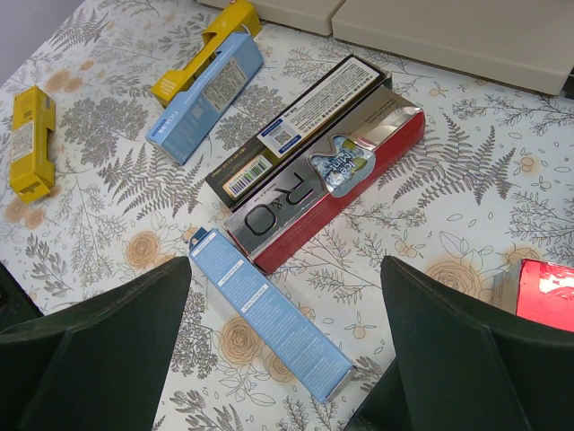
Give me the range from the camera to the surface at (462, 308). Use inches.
Close to 3.5 inches.
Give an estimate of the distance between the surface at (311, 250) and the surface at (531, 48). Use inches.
approx 10.0 inches
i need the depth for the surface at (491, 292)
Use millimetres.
Roughly 256 millimetres.
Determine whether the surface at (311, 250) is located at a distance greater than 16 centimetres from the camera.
Yes.
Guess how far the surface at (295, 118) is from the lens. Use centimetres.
32.1 centimetres.
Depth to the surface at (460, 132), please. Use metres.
Roughly 0.313 metres from the viewpoint.
